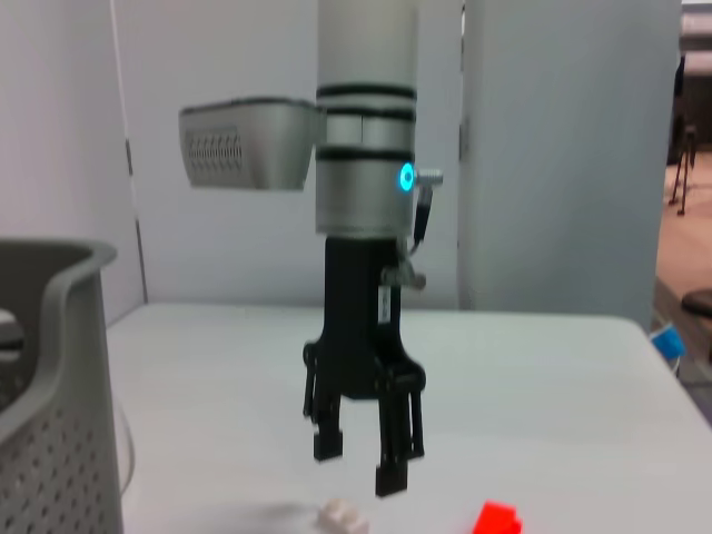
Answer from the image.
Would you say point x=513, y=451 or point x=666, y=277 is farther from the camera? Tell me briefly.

Point x=666, y=277, I'd say.

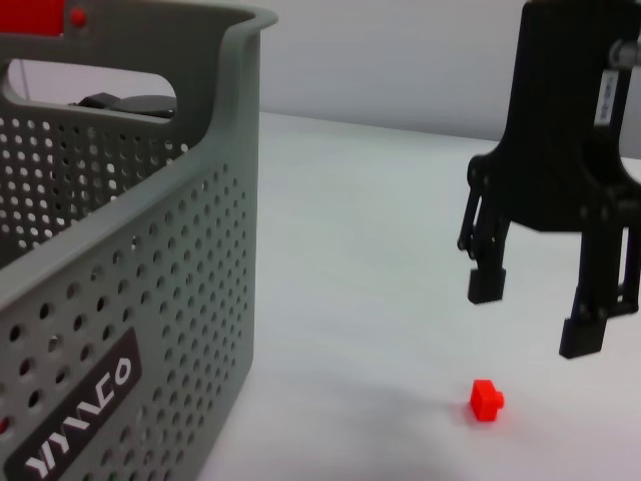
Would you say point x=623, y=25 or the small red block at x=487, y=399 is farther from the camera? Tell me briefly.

The small red block at x=487, y=399, I'd say.

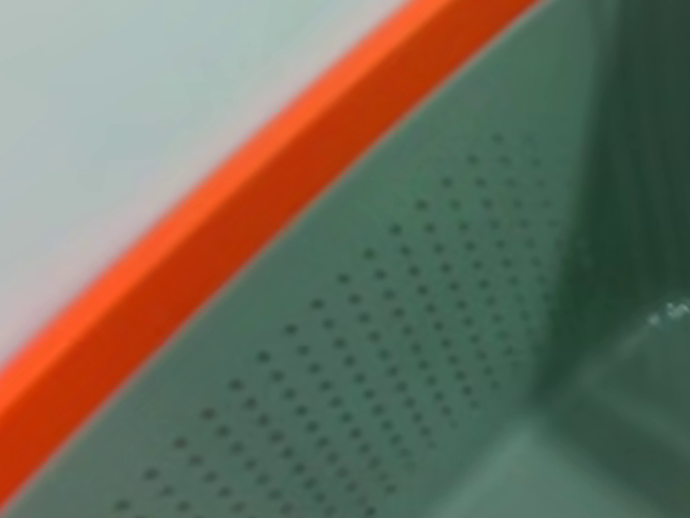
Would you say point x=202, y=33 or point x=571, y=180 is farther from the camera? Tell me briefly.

Point x=571, y=180, I'd say.

